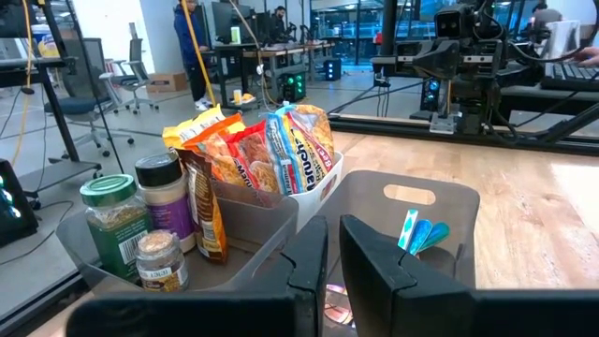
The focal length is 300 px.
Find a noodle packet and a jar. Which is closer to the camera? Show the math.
Noodle packet: at (211, 238), depth ~ 32.5 cm
Jar: at (161, 258), depth ~ 27.9 cm
Depths: 27.9 < 32.5
Closer to the camera: jar
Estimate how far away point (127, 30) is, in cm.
438.9
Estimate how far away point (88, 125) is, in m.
3.460
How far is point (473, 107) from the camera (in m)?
0.657
